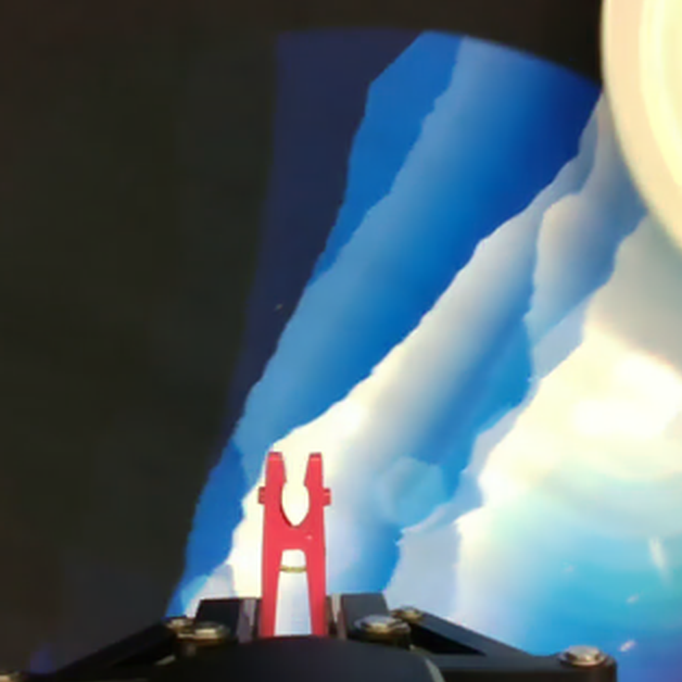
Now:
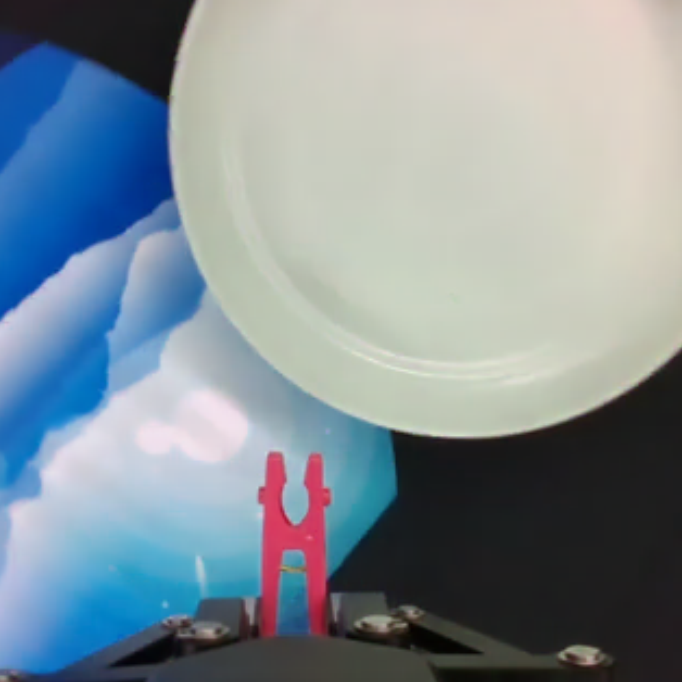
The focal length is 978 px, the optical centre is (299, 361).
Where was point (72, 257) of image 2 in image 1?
[481, 243]
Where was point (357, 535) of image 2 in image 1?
out of view
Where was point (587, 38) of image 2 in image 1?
out of view
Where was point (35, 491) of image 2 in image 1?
[477, 501]
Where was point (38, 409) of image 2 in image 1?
[466, 411]
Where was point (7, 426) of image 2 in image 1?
[439, 436]
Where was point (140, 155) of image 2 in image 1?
[535, 125]
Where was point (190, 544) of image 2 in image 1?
[640, 528]
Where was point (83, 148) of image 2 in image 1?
[479, 130]
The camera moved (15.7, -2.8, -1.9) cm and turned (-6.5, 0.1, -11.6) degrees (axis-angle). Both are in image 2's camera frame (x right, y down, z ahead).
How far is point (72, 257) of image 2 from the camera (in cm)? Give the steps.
Match in image 1: (481, 243)
Lens distortion: small
With the camera's turn undone = (481, 243) rotated by (6.5, -0.1, 11.6) degrees = (514, 169)
Shift in x = 514 - 72 = 442 px
Pixels from centre = 514 - 299 = 215 px
Depth = (focal length * move right - pixels from centre * move ahead) / shift = (978 * 15.7 - 215 * (-1.9)) / 442 = (15354.6 - (-408.5)) / 442 = 15763.1 / 442 = 35.7 cm
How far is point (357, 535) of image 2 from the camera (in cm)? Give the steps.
Match in image 1: out of view, so can't triangulate
Depth ~ 38.7 cm
